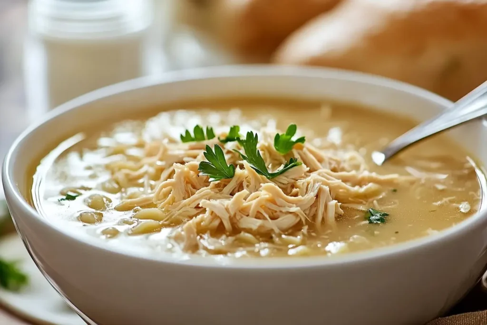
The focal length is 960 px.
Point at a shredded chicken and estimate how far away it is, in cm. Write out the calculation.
Pixel: (247, 190)
Edges: (123, 188), (413, 181)
Size in pixels = sqrt((413 - 123)^2 + (188 - 181)^2) = 290 px
Real size: about 9.5 cm
Depth = focal length * real size / size in pixels = 960 * 9.5 / 290 = 31.4 cm
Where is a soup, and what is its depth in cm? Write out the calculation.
Pixel: (254, 180)
Edges: (35, 180), (479, 183)
Size in pixels = sqrt((479 - 35)^2 + (183 - 180)^2) = 444 px
Real size: about 15.1 cm
Depth = focal length * real size / size in pixels = 960 * 15.1 / 444 = 32.6 cm
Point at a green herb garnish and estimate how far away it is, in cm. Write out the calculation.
Pixel: (258, 159)
Edges: (238, 142), (285, 172)
Size in pixels = sqrt((285 - 238)^2 + (172 - 142)^2) = 56 px
Real size: about 1.8 cm
Depth = focal length * real size / size in pixels = 960 * 1.8 / 56 = 30.9 cm
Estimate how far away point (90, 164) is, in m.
0.35
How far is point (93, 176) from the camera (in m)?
0.34
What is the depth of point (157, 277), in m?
0.27
